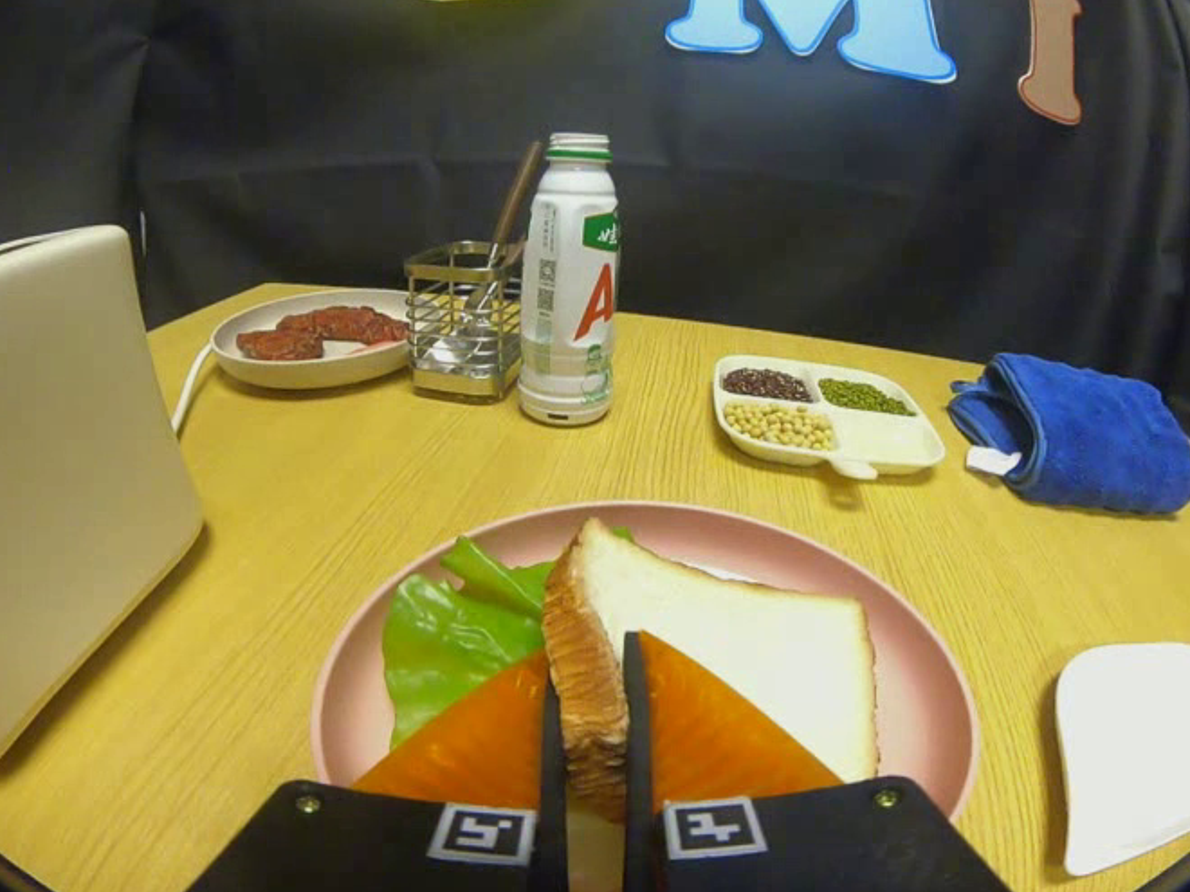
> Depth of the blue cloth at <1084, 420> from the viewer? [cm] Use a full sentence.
The depth of the blue cloth at <1084, 420> is 31.0 cm.
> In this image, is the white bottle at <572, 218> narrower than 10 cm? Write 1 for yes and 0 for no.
1
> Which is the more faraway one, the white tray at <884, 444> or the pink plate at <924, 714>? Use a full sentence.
Comparing the pink plate at <924, 714> and the white tray at <884, 444>, the more distant object is the white tray.
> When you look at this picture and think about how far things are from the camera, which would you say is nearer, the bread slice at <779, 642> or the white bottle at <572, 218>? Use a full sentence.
Looking at the bread slice at <779, 642> and the white bottle at <572, 218>, the camera sits closer to the bread slice.
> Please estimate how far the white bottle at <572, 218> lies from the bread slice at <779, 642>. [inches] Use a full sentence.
The white bottle at <572, 218> and the bread slice at <779, 642> sit about 10.9 in from each other.
